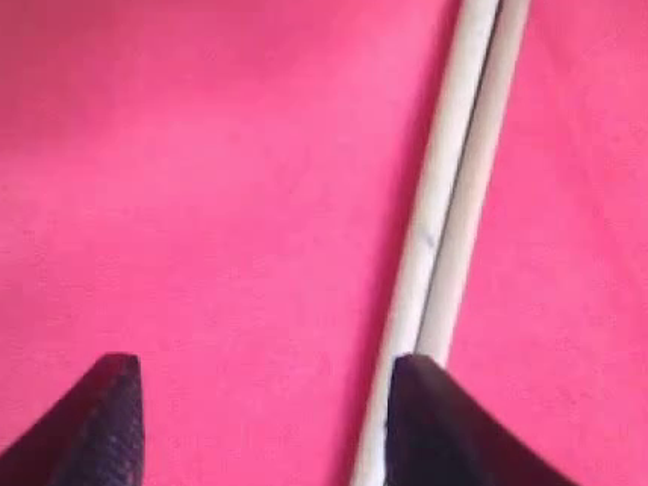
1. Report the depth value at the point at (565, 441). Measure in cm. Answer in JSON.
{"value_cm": 16.5}
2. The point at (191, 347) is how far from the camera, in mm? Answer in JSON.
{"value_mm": 167}
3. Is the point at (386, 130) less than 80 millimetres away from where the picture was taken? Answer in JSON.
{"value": false}
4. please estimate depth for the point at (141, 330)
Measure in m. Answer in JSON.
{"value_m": 0.167}
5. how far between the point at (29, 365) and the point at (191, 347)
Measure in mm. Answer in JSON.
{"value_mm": 38}
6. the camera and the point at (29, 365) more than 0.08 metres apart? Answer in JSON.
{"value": true}
